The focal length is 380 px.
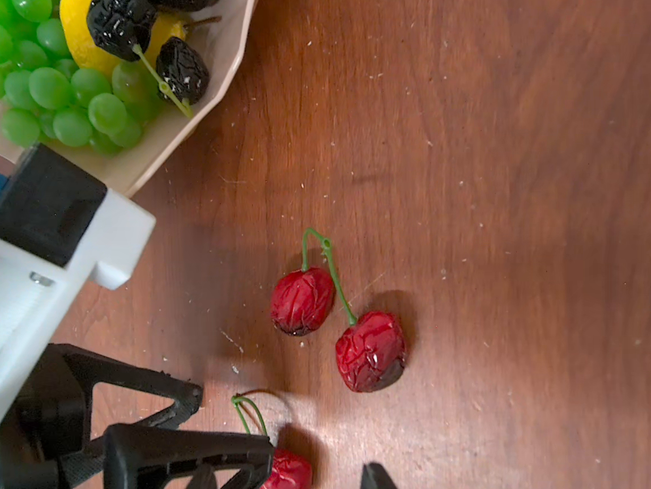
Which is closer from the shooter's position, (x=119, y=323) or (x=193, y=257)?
(x=193, y=257)

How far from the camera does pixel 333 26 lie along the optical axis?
185mm

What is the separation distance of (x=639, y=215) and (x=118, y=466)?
0.629 feet

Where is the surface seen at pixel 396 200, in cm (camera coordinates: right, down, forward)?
(3.0, -1.8, 17.2)

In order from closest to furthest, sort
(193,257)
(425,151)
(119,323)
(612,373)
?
(612,373) → (425,151) → (193,257) → (119,323)

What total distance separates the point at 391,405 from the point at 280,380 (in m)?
0.059

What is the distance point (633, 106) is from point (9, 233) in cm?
20.4

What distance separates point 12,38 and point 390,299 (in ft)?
0.755

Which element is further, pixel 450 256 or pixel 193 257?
pixel 193 257

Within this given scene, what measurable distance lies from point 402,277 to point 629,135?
0.289 ft

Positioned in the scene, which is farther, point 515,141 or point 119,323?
point 119,323

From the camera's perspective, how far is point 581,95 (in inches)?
5.70

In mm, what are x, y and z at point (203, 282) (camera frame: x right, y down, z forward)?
(-73, 21, 219)

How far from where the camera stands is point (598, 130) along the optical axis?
5.62 inches

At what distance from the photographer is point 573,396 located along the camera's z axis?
143 mm

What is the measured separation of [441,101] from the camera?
16.5cm

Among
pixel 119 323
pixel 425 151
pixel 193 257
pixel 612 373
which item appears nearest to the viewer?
pixel 612 373

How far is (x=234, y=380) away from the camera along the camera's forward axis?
0.209 metres

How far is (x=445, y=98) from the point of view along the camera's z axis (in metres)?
0.164

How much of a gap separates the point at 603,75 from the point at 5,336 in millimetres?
216

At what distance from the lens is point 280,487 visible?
0.170 meters

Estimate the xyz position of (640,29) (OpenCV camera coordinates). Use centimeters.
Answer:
(10.2, -6.5, 13.9)

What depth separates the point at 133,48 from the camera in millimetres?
171
